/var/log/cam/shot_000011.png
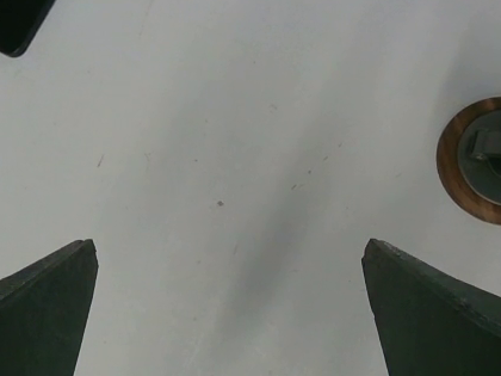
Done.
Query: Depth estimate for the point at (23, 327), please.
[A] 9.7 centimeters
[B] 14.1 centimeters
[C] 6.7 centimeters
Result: [A]
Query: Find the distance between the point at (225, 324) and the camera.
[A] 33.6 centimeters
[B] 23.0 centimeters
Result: [A]
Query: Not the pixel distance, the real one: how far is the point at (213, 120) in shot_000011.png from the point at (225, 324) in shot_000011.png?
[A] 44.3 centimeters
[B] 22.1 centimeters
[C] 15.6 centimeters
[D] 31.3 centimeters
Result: [C]
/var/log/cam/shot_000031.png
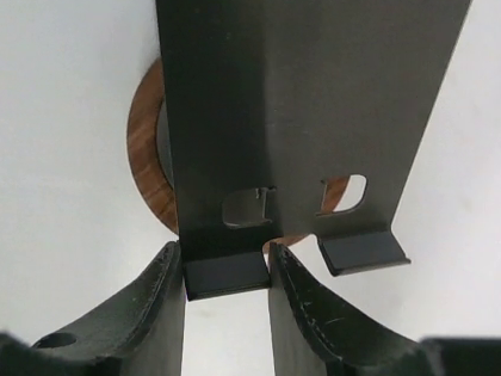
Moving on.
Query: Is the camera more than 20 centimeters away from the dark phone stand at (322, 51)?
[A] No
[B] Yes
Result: [A]
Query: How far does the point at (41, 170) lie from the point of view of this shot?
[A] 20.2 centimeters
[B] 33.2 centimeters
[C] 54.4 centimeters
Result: [A]
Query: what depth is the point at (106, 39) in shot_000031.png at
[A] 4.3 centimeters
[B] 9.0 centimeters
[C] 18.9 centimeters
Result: [C]
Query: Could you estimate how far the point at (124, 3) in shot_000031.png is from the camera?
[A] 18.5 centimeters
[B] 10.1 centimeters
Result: [A]
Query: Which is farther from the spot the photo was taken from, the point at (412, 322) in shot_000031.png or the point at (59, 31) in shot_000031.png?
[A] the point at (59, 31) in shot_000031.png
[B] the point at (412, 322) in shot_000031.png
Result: [B]
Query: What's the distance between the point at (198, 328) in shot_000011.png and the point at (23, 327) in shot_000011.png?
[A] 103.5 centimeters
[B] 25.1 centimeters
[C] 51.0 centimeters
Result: [B]
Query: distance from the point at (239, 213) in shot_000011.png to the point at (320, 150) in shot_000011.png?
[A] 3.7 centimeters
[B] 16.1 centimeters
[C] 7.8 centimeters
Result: [C]
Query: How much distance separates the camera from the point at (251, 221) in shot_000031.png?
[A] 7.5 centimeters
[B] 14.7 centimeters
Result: [B]
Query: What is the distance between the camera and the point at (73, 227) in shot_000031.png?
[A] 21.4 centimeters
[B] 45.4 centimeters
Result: [A]
